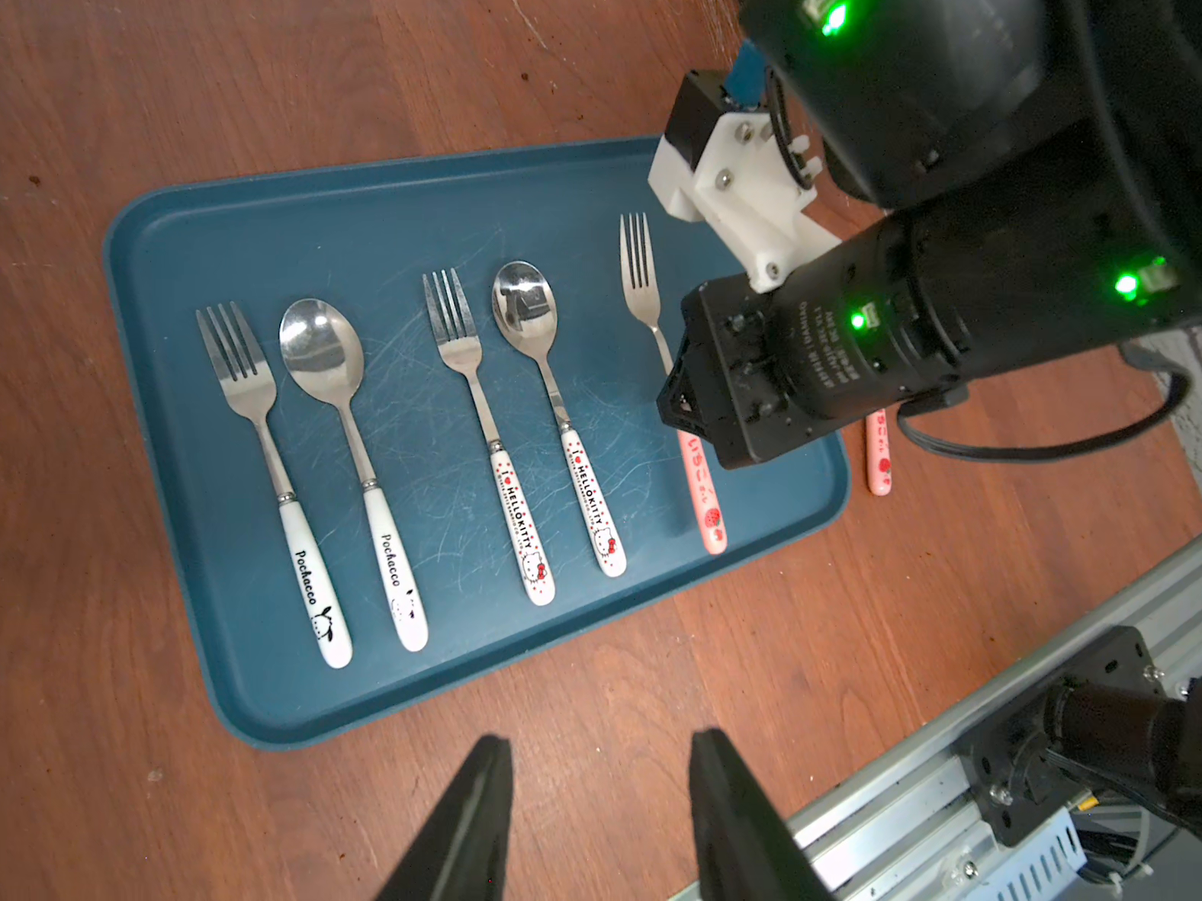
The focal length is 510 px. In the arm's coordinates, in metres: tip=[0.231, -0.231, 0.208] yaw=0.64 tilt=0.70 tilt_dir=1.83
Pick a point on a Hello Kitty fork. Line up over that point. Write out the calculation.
Hello Kitty fork: pixel (487, 429)
Where the gripper would land: (502, 612)
Gap right in the image ≈ -0.012 m
Gap up in the image ≈ 0.093 m
Image right, in the arm's axes = (cos(yaw), sin(yaw)) = (cos(0.64), sin(0.64)) = (0.802, 0.597)
Image up, in the arm's axes = (-sin(yaw), cos(yaw)) = (-0.597, 0.802)
Move = gap right × image right + gap up × image up = -0.012 × (0.802, 0.597) + 0.093 × (-0.597, 0.802) = (-0.065, 0.067) m
New position = tip + move = (0.231, -0.231) + (-0.065, 0.067) = (0.166, -0.164) m
Distance to move = √((-0.065)² + 0.067²) = 0.093 m
Lined up already (within 0.02 m)? 0.093 ≥ 0.02, so no
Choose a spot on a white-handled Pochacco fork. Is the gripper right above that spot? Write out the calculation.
White-handled Pochacco fork: pixel (311, 577)
Where the gripper would land: (502, 612)
Gap right in the image ≈ -0.092 m
Gap up in the image ≈ 0.020 m
Image right, in the arm's axes = (cos(yaw), sin(yaw)) = (cos(0.64), sin(0.64)) = (0.802, 0.597)
Image up, in the arm's axes = (-sin(yaw), cos(yaw)) = (-0.597, 0.802)
Move = gap right × image right + gap up × image up = -0.092 × (0.802, 0.597) + 0.020 × (-0.597, 0.802) = (-0.086, -0.039) m
New position = tip + move = (0.231, -0.231) + (-0.086, -0.039) = (0.145, -0.270) m
Distance to move = √((-0.086)² + (-0.039)²) = 0.094 m
Lined up (within 0.02 m)? 0.094 ≥ 0.02, so no
